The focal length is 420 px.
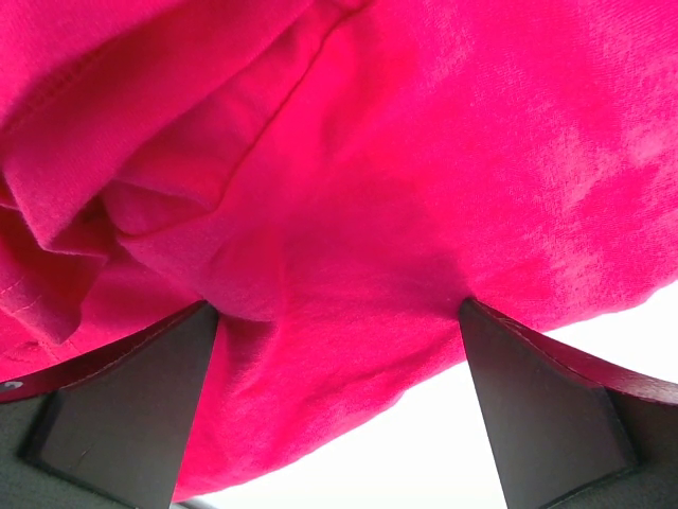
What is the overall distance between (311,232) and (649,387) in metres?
0.087

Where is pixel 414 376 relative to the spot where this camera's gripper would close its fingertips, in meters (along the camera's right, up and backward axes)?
(0.029, -0.025, -0.003)

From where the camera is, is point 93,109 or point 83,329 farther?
point 83,329

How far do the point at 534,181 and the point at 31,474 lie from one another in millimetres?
127

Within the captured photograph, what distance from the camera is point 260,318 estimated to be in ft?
0.436

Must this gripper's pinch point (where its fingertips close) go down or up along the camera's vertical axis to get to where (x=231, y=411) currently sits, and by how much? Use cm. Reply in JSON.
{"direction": "down", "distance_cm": 3.8}

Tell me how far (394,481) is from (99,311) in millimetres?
176

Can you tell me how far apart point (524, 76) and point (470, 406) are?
135mm

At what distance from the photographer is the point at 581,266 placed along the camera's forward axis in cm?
13.1

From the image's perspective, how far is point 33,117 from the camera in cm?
9.1

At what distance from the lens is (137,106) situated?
94mm

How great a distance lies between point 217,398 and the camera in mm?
150

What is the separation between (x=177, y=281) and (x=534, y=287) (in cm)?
11.4

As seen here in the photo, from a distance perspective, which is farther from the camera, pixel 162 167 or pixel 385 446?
pixel 385 446

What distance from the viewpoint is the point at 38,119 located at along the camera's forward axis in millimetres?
91

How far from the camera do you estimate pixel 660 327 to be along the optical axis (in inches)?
5.86

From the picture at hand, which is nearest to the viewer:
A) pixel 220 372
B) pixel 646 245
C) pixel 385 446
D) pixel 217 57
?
pixel 217 57

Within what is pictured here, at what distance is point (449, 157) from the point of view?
111 mm

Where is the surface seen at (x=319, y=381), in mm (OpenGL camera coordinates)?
(-8, -44, -152)

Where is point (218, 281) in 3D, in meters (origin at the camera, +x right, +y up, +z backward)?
(-0.036, -0.006, -0.122)

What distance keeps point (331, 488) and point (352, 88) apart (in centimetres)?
21.7

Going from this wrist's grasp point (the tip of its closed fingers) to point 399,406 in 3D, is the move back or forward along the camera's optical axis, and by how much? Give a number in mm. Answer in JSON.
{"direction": "forward", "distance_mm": 35}

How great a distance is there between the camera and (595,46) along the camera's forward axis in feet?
0.319

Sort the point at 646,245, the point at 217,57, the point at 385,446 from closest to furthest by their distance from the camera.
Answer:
the point at 217,57
the point at 646,245
the point at 385,446

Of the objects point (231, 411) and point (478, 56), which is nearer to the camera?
point (478, 56)

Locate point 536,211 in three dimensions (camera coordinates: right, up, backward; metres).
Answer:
(0.057, 0.014, -0.120)

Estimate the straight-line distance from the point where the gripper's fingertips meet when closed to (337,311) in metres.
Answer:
0.013
